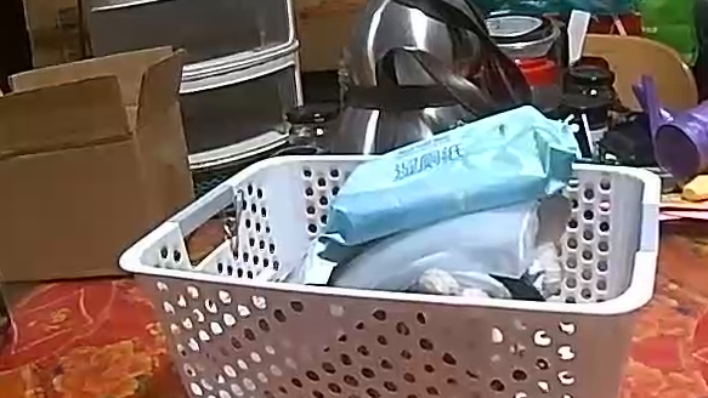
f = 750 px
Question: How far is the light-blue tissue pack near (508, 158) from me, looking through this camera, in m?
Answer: 0.407 m

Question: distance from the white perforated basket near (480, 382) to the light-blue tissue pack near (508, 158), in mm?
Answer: 124 mm

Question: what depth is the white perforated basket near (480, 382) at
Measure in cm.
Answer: 38.1 cm

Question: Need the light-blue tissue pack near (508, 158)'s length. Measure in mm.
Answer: 145 mm

